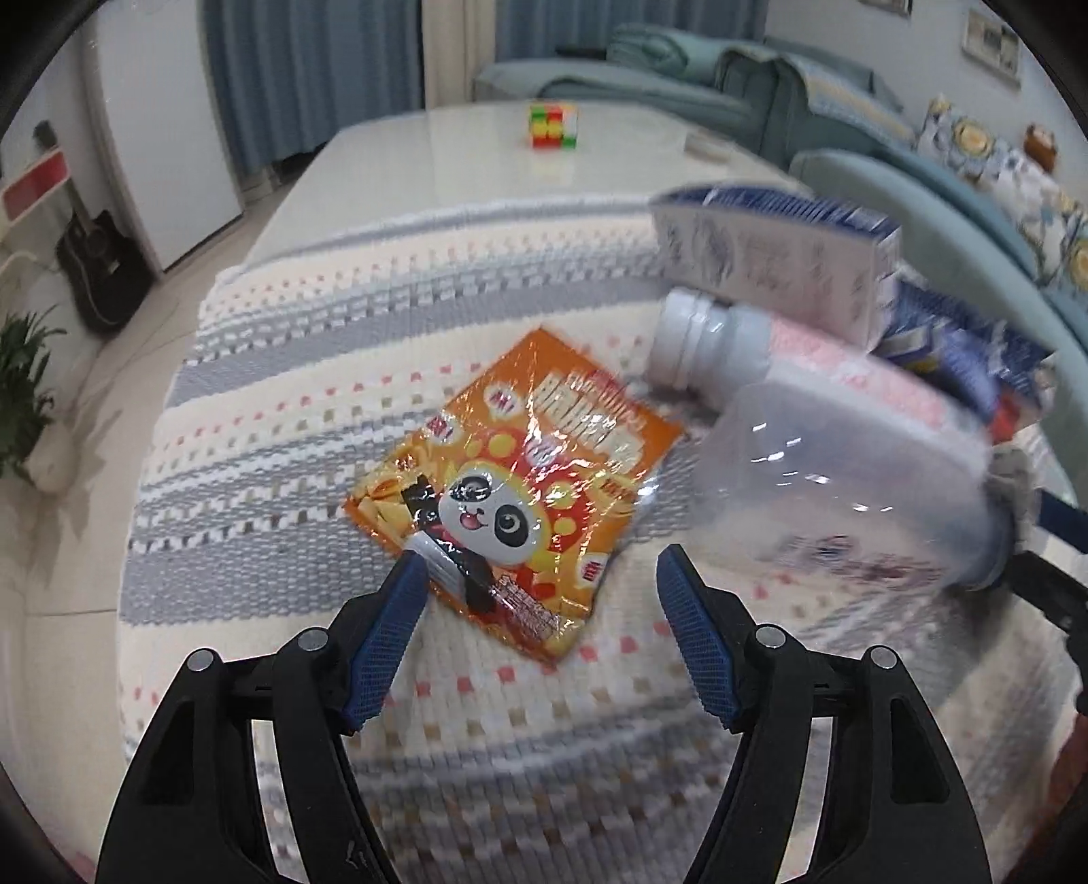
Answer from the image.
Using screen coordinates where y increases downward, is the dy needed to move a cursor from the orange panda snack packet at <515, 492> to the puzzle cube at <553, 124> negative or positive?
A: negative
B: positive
A
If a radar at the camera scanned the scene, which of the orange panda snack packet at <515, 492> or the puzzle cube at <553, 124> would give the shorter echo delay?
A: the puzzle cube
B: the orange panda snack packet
B
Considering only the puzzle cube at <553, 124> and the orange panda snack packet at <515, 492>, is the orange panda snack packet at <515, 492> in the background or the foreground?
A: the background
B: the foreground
B
